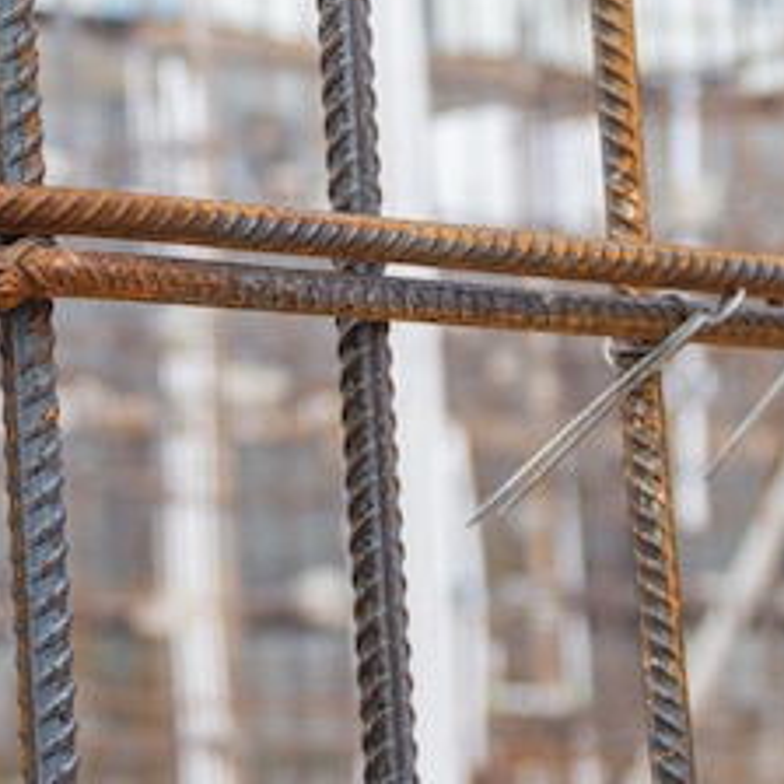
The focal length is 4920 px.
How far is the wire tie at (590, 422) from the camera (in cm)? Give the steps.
Edges: (468, 524), (737, 290)
True size ≈ 7.6 cm
Size in pixels = √((737 − 468)² + (524 − 290)²) = 357 px
Distance = focal length × true size / size in pixels = 4920 × 7.6 / 357 = 104.7 cm
